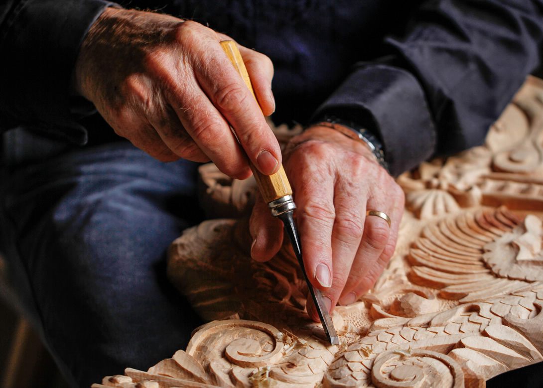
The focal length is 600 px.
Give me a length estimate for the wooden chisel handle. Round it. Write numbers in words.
Eleven centimetres
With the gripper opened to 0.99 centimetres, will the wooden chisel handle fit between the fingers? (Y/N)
N
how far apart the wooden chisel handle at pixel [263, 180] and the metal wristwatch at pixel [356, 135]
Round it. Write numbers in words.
Fifteen centimetres
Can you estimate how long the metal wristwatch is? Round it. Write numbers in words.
Seven centimetres
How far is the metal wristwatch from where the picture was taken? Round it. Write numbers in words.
Fifty-three centimetres
